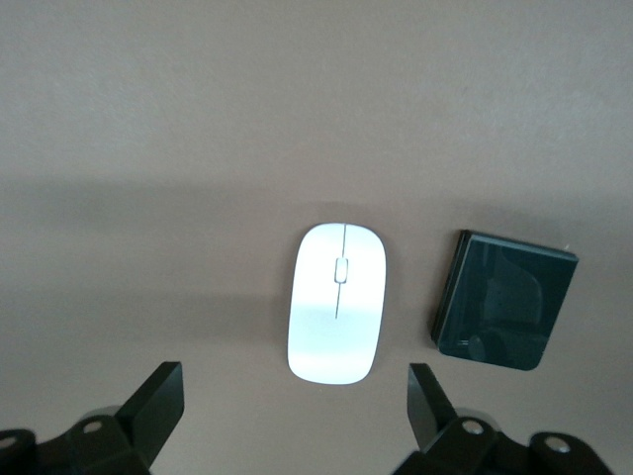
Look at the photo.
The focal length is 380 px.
Q: distance camera the spot at pixel (404, 423)
A: 28 centimetres
Q: Check: the mouse located at (336, 302) nearer than 30 centimetres to camera? Reply YES or NO.
A: YES
Q: distance camera the spot at pixel (572, 422)
A: 28 centimetres
Q: Could you tell me how far apart the spot at pixel (162, 127) and the mouse located at (336, 302) really are?
A: 15 centimetres
Q: Are the camera and the spot at pixel (555, 389) separated by more than 10 centimetres? Reply YES or NO.
A: YES
Q: What's the camera's distance to the spot at pixel (327, 234)?
A: 24 centimetres
